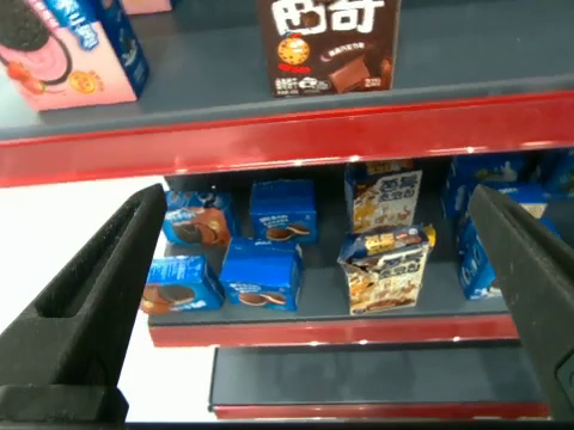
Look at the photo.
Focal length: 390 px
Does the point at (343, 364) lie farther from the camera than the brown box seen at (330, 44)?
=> Yes
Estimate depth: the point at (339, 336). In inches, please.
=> 23.5 inches
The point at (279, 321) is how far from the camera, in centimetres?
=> 59.4 centimetres
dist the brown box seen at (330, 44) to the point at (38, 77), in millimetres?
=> 212 millimetres
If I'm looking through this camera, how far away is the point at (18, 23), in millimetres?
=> 255 millimetres
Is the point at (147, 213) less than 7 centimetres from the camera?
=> No
